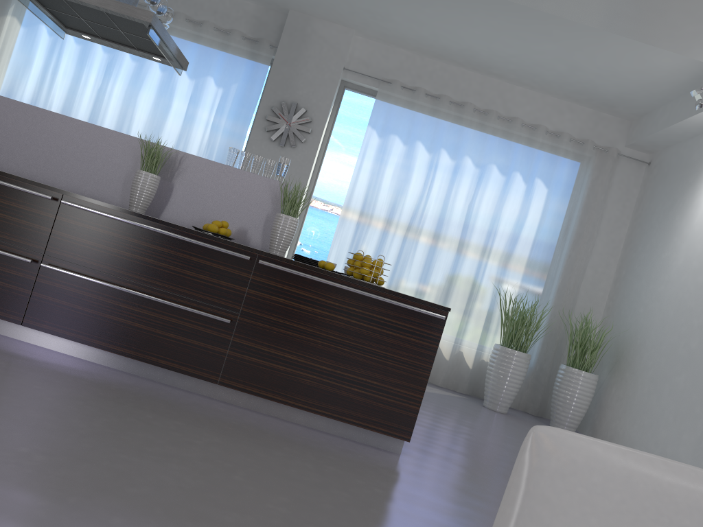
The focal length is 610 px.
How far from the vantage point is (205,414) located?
118 inches

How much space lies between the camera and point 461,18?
18.8ft

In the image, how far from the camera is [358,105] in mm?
6979

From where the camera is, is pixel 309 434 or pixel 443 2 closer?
pixel 309 434

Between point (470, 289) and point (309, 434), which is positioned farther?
point (470, 289)

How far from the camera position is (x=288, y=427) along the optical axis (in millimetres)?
3224

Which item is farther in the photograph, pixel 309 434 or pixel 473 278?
pixel 473 278

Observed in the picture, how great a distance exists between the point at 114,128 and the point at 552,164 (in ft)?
15.9

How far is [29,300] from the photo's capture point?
129 inches

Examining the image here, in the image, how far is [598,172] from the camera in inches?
269

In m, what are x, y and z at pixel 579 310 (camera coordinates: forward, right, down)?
(6.86, 2.56, 0.53)

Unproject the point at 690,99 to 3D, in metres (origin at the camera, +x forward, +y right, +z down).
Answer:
(5.73, 3.19, -1.54)

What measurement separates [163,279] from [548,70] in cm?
473

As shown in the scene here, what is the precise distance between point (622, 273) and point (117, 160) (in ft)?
17.6

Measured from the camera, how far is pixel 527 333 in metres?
6.17

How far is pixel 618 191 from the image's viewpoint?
6.90m

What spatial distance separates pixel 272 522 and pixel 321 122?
526 cm

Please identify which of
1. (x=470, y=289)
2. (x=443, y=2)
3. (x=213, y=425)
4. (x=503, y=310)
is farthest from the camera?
(x=470, y=289)

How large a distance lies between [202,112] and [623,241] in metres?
4.94

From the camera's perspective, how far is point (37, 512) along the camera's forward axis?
5.34 feet

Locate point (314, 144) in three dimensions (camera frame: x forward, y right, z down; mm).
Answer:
(6677, -410, -1306)

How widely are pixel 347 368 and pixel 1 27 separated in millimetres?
6024

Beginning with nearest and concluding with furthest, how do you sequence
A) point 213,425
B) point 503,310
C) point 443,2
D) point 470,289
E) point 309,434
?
point 213,425, point 309,434, point 443,2, point 503,310, point 470,289
